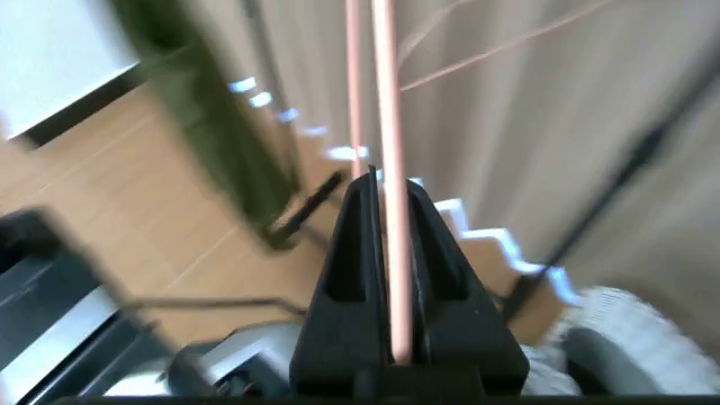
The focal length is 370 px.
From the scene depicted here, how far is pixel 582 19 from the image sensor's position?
592 millimetres

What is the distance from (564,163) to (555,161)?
0.065 ft

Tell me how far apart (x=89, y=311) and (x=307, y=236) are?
0.83 m

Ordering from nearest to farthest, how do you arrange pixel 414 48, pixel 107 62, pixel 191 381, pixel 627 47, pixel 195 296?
pixel 191 381
pixel 627 47
pixel 414 48
pixel 195 296
pixel 107 62

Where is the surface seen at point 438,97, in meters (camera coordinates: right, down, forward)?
(0.194, -0.251, 0.878)

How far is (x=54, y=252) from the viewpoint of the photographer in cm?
48.0

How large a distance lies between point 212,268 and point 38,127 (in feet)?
3.40

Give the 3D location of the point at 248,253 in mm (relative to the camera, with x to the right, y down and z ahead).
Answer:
(-366, 172, 1236)

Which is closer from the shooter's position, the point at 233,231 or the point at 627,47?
the point at 627,47

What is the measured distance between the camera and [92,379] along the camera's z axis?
424mm

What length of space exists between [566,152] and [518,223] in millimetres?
328

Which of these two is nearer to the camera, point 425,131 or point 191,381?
point 191,381

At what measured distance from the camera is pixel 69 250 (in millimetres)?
483

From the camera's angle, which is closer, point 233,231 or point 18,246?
point 18,246

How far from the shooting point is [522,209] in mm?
1044

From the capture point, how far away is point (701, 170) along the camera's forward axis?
2.244 ft

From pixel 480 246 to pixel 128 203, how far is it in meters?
1.27

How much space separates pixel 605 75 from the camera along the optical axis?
2.123ft

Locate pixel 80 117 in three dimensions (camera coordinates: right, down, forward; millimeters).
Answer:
(-1226, -377, 1613)

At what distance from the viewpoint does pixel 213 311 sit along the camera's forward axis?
1.14 metres

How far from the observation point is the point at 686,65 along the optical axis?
564 millimetres

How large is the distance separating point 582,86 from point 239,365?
0.92 meters

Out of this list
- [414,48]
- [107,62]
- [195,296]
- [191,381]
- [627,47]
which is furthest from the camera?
[107,62]
